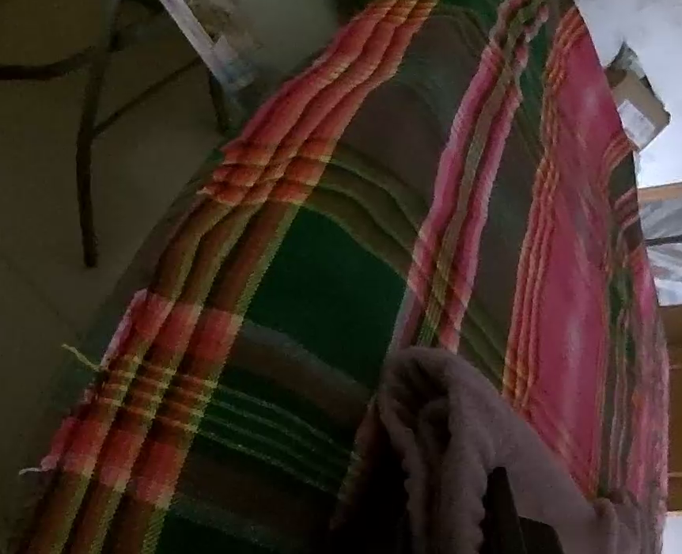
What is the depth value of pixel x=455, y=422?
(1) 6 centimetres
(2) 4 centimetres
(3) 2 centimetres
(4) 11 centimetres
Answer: (4)
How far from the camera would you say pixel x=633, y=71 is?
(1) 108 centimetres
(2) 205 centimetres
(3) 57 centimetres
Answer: (1)
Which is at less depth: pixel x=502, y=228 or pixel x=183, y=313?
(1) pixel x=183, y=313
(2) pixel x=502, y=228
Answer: (1)
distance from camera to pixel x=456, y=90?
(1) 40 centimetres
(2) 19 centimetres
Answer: (2)
